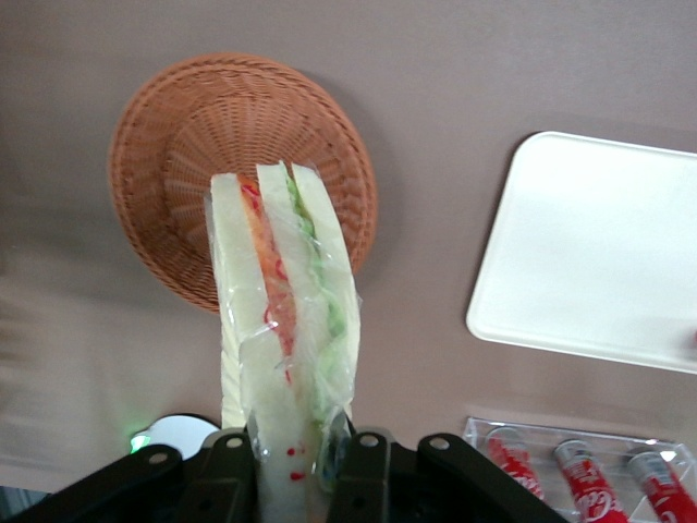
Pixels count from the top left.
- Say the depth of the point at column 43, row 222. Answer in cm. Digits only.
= 55.0
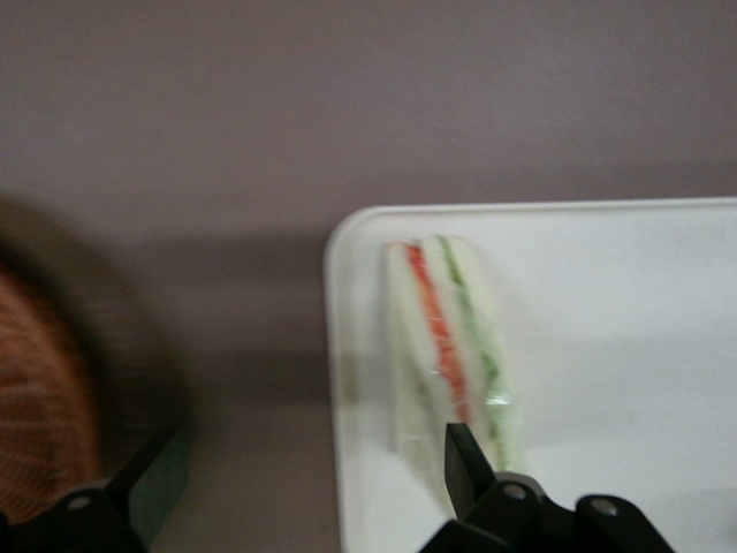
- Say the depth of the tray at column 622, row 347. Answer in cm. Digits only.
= 28.0
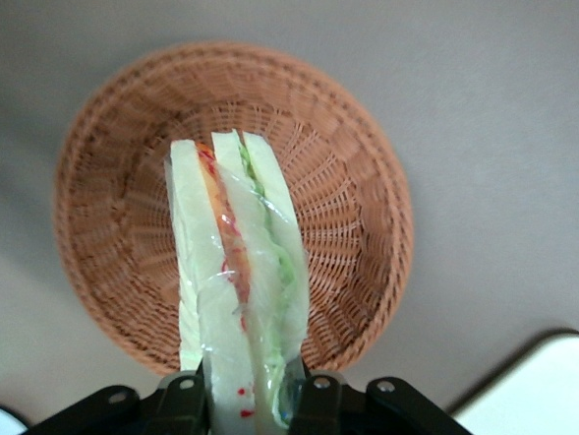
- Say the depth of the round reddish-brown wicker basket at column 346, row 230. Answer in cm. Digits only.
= 32.9
